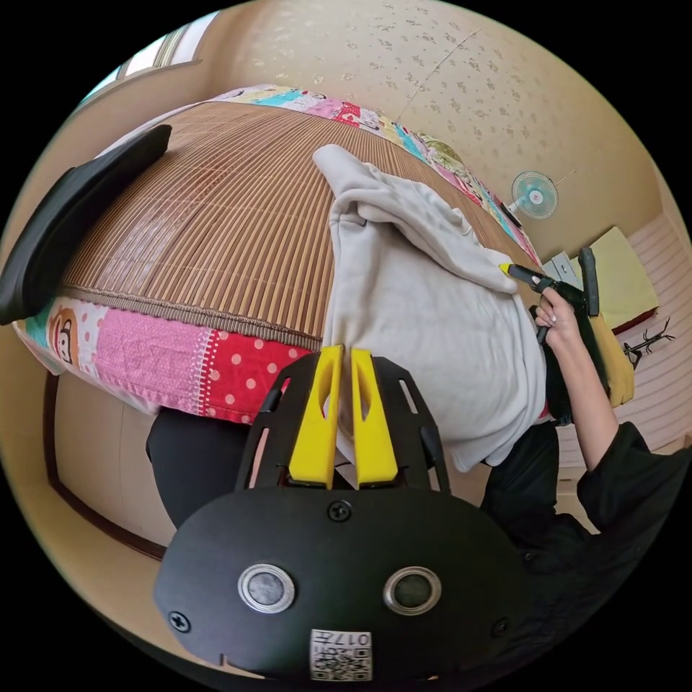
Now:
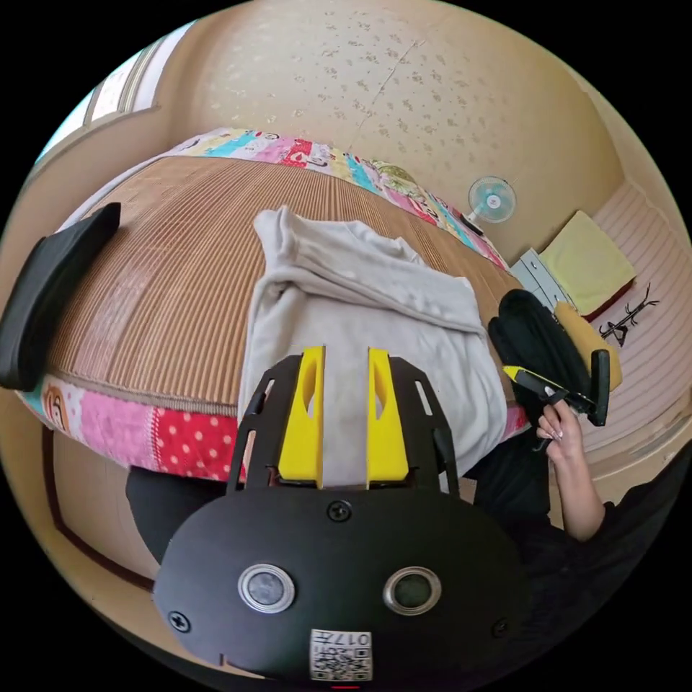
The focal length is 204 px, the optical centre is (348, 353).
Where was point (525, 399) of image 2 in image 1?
[552, 388]
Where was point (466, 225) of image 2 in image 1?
[506, 215]
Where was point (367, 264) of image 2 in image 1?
[436, 225]
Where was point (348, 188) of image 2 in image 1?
[402, 153]
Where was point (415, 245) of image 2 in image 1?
[468, 220]
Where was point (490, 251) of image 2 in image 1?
[527, 244]
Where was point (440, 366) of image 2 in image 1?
[495, 335]
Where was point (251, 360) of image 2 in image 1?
[340, 291]
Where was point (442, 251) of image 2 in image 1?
[489, 233]
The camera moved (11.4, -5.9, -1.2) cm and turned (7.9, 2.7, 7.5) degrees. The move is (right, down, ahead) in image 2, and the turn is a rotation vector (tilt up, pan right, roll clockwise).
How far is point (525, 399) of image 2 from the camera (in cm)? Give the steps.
Match in image 1: (552, 388)
Lens distortion: too large to triangulate
Estimated depth ≈ 54.6 cm
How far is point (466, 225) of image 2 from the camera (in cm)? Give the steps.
Match in image 1: (506, 215)
Lens distortion: too large to triangulate
Estimated depth ≈ 169.9 cm
